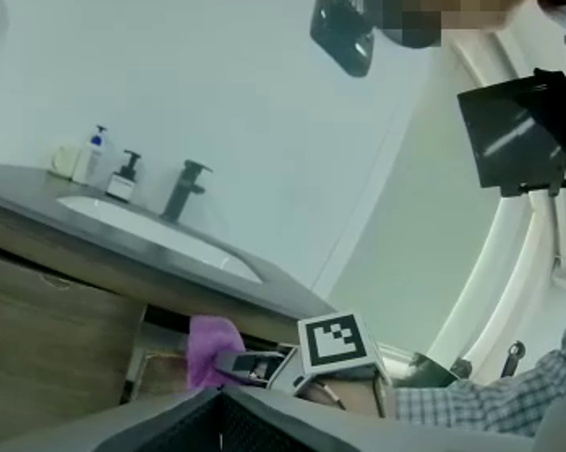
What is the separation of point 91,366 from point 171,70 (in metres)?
0.808

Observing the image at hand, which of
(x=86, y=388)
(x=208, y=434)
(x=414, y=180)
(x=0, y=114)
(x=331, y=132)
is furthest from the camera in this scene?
(x=414, y=180)

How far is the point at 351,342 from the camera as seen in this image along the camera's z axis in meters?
0.221

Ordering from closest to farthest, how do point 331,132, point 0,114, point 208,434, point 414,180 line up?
point 208,434 → point 0,114 → point 331,132 → point 414,180

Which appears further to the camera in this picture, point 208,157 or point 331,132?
point 331,132

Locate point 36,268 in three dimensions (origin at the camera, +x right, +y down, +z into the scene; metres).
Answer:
(-0.305, 0.044, 0.206)

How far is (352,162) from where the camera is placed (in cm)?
98.5

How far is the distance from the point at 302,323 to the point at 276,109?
75.2 centimetres

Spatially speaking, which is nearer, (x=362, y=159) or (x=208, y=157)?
(x=208, y=157)

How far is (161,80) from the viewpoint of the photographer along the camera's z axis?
25.29 inches

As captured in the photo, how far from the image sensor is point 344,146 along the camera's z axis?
3.146 feet

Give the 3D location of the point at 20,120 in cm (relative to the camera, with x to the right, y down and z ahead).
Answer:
(-74.8, -36.9, 45.6)

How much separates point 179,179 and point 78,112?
0.380 metres

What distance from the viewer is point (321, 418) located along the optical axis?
2.97 inches

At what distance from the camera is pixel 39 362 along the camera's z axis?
20.8 cm

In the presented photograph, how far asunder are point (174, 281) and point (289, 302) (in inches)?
8.24

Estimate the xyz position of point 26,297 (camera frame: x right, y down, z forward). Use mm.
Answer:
(-327, 84, 198)

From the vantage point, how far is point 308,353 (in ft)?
0.715

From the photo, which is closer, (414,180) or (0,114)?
(0,114)

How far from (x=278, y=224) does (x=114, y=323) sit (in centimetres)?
66.6

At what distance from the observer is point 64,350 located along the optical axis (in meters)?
0.228

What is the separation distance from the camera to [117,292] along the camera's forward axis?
0.258 meters

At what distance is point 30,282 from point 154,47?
0.760m
